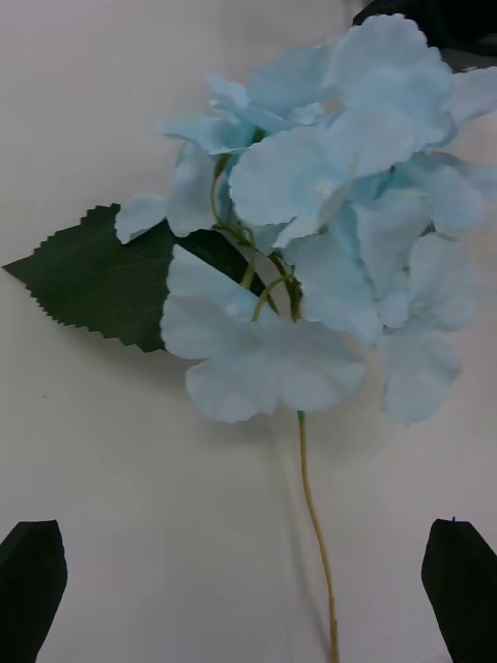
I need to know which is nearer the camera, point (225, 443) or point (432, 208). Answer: Point (432, 208).
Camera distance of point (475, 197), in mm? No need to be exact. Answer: 131 mm or so.
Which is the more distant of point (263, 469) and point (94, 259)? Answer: Point (263, 469) is farther.
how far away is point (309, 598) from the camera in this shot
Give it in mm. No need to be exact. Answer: 226 mm or so.
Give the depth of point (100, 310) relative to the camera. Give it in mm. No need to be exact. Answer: The camera is 169 mm from point (100, 310).
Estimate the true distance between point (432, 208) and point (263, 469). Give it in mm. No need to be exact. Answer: It comes to 151 mm.
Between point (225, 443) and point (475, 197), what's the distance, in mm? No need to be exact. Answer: Looks like 153 mm.
